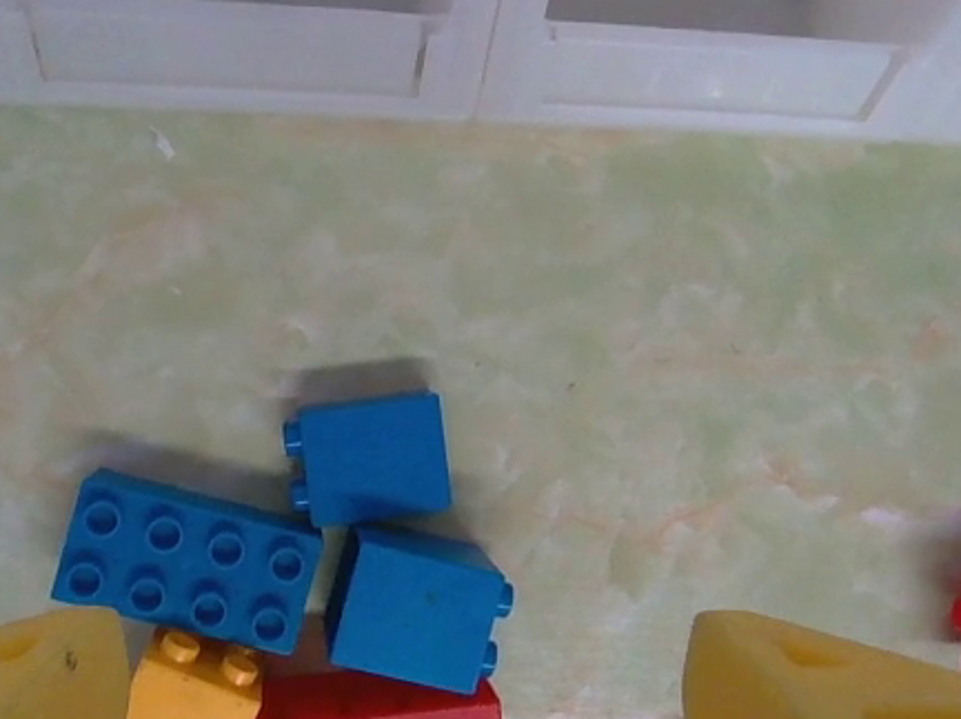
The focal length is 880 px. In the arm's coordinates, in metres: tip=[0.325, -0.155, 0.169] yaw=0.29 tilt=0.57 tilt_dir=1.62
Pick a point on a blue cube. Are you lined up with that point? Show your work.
Blue cube: pixel (373, 458)
Where the gripper would land: (329, 455)
Offset right in the picture ≈ 0.011 m
Offset up in the picture ≈ 0.000 m
Picture right, in the arm's axes = (cos(yaw), sin(yaw)) = (cos(0.29), sin(0.29)) = (0.958, 0.286)
Picture up, in the arm's axes = (-sin(yaw), cos(yaw)) = (-0.286, 0.958)
Move = offset right × picture right + offset up × picture up = 0.011 × (0.958, 0.286) + 0.000 × (-0.286, 0.958) = (0.011, 0.003) m
Target = tip + move = (0.325, -0.155) + (0.011, 0.003) = (0.336, -0.152) m
Distance to move = √(0.011² + 0.003²) = 0.011 m
Lined up (within 0.02 m)? 0.011 < 0.02, so yes
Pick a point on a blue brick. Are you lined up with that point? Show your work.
Blue brick: pixel (160, 553)
Where the gripper would land: (329, 455)
Offset right in the picture ≈ -0.044 m
Offset up in the picture ≈ -0.024 m
Picture right, in the arm's axes = (cos(yaw), sin(yaw)) = (cos(0.29), sin(0.29)) = (0.958, 0.286)
Picture up, in the arm's axes = (-sin(yaw), cos(yaw)) = (-0.286, 0.958)
Move = offset right × picture right + offset up × picture up = -0.044 × (0.958, 0.286) + (-0.024) × (-0.286, 0.958) = (-0.035, -0.036) m
Target = tip + move = (0.325, -0.155) + (-0.035, -0.036) = (0.290, -0.191) m
Distance to move = √((-0.035)² + (-0.036)²) = 0.050 m
Lined up (within 0.02 m)? 0.050 ≥ 0.02, so no
